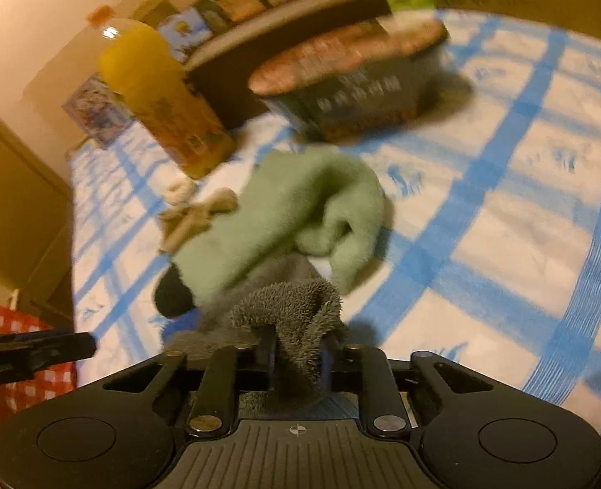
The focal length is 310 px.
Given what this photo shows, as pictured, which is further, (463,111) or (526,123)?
(463,111)

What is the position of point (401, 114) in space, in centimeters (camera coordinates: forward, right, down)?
(28.4, 10.1, -13.0)

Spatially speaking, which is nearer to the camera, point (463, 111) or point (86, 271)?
point (463, 111)

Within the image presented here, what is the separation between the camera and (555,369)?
121mm

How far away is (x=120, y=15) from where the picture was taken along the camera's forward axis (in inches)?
45.63

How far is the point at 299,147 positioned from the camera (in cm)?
33.5

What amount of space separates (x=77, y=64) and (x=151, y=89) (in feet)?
5.07

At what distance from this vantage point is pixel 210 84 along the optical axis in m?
0.38

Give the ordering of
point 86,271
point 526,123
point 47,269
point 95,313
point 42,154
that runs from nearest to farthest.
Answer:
1. point 526,123
2. point 95,313
3. point 86,271
4. point 42,154
5. point 47,269

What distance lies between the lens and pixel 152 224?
397 mm

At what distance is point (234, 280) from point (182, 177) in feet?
0.88

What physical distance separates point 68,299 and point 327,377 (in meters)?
2.03

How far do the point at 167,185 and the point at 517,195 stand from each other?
44.4cm

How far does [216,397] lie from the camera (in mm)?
65

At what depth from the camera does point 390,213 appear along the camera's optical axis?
238mm

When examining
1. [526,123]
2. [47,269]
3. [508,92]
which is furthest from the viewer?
[47,269]

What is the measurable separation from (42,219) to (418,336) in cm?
209.5

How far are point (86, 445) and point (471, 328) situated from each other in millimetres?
189

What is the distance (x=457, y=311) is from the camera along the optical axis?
173 mm

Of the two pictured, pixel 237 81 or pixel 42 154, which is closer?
pixel 237 81

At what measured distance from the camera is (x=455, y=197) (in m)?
0.22

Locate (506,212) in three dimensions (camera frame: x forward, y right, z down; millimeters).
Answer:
(191, 149, -25)

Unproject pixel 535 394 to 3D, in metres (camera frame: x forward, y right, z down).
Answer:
(0.119, 0.128, 0.079)
